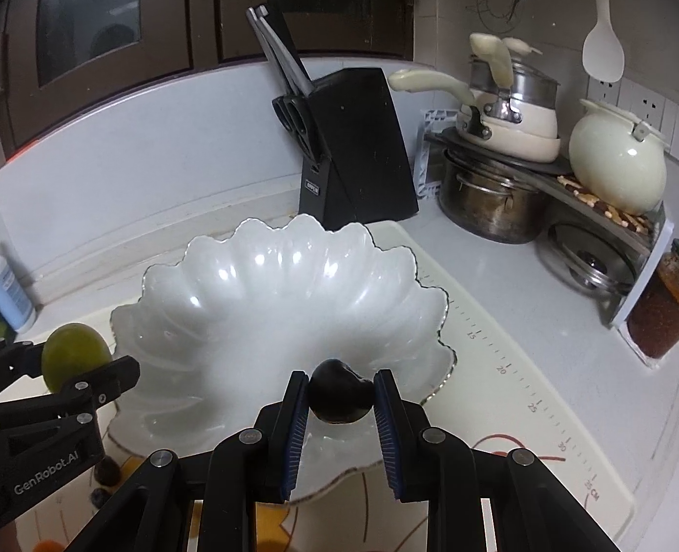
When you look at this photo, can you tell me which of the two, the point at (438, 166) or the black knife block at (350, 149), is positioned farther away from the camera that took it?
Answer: The point at (438, 166)
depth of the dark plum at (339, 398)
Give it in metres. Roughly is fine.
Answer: 0.11 metres
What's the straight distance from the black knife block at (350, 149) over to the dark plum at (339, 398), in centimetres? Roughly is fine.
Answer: 31 centimetres
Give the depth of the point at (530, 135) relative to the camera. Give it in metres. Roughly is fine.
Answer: 0.32 metres
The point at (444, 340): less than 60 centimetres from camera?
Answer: Yes
